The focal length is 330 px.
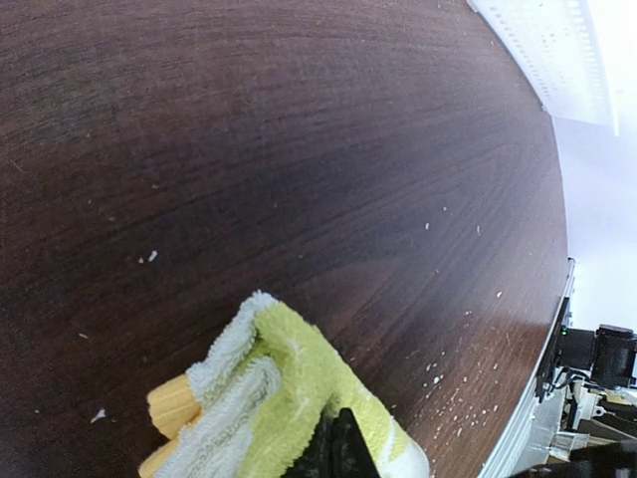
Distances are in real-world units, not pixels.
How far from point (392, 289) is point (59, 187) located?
0.132 meters

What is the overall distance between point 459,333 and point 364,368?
90 mm

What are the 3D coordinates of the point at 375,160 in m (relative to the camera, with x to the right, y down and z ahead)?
(0.021, -0.038, 0.139)

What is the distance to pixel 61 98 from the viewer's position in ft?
0.202

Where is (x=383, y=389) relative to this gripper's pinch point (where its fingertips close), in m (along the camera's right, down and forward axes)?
(0.026, 0.014, 0.055)

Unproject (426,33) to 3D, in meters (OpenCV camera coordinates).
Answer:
(0.061, -0.133, 0.171)

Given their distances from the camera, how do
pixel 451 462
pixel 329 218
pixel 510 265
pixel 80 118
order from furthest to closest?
pixel 510 265
pixel 451 462
pixel 329 218
pixel 80 118

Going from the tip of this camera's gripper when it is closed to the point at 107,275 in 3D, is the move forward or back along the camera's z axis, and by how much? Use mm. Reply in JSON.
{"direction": "back", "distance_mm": 20}

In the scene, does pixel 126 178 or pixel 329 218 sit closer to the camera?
pixel 126 178

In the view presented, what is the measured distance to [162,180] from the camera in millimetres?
83

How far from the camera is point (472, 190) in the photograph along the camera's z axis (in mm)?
204

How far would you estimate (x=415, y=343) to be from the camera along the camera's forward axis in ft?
0.536

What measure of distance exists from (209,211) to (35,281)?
0.053m

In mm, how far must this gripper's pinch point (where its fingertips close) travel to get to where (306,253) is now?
57

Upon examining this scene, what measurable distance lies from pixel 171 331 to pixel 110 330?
0.058 feet

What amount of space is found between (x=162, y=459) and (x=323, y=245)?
9.1 cm

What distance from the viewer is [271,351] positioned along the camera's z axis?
8.9 cm

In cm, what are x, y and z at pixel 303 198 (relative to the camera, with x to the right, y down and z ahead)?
(-0.8, -1.7, 11.5)

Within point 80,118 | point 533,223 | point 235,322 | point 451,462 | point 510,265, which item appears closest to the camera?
point 80,118

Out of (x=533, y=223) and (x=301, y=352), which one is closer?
(x=301, y=352)

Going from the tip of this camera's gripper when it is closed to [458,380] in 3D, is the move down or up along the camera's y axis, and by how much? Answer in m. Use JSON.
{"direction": "down", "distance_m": 0.036}

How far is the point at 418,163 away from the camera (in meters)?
0.161

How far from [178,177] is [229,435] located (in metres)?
0.074

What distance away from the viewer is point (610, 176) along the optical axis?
415mm

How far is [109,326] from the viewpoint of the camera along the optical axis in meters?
0.074

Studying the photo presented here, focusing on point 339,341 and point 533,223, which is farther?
point 533,223

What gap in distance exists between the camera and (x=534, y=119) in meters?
0.340
